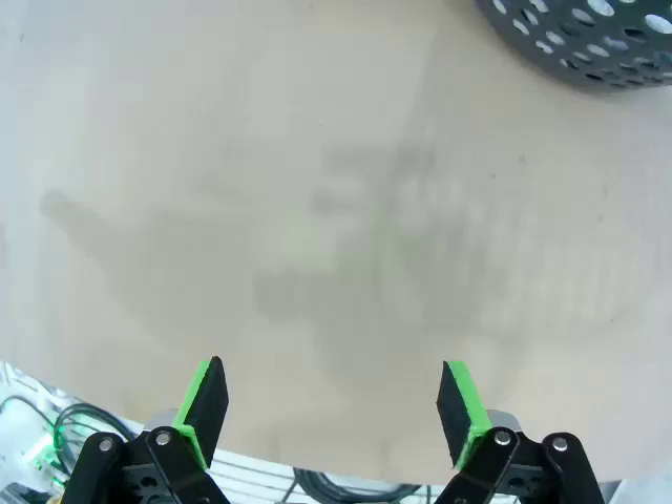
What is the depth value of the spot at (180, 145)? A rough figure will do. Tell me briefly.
The spot at (180, 145) lies at roughly 27 cm from the camera.
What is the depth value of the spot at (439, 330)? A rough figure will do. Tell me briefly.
The spot at (439, 330) lies at roughly 27 cm from the camera.
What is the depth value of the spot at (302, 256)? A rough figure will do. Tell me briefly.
The spot at (302, 256) lies at roughly 27 cm from the camera.
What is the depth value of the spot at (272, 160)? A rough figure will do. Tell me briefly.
The spot at (272, 160) lies at roughly 26 cm from the camera.
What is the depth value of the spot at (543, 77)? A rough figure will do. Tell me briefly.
The spot at (543, 77) lies at roughly 23 cm from the camera.
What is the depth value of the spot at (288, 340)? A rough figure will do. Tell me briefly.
The spot at (288, 340) lies at roughly 29 cm from the camera.
